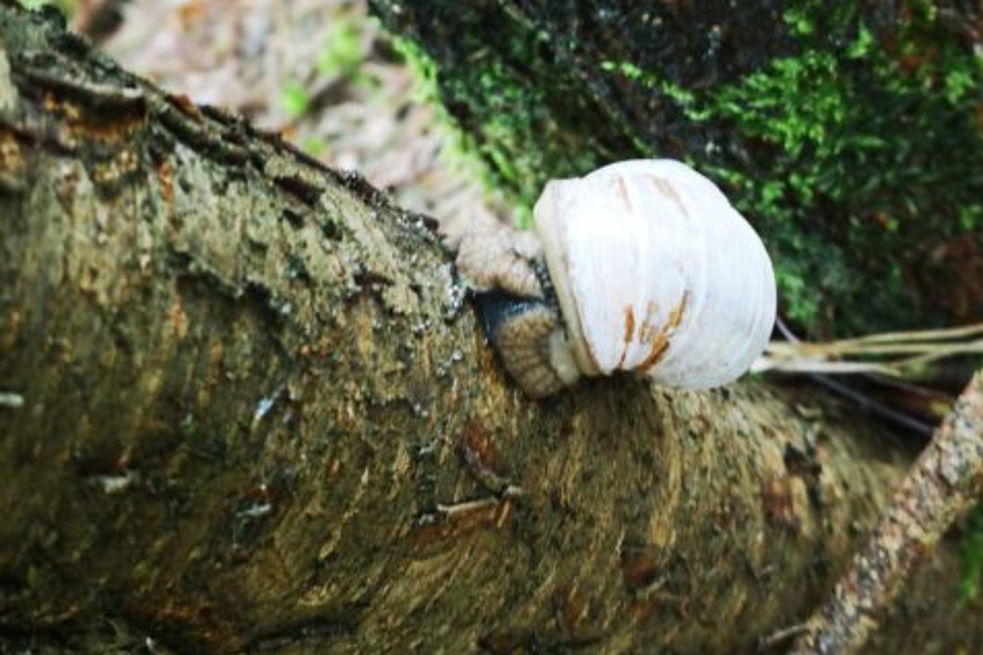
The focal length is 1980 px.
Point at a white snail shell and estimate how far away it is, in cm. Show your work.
Pixel: (655, 273)
Edge pixels: (550, 182), (754, 360)
Span in pixels = √((754 - 550)² + (360 - 182)²) = 271 px
Real span ≈ 3.9 cm
Depth = focal length × real span / span in pixels = 1980 × 3.9 / 271 = 28.5 cm
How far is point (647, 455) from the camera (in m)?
0.313
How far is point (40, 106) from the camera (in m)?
0.234
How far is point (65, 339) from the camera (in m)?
0.228
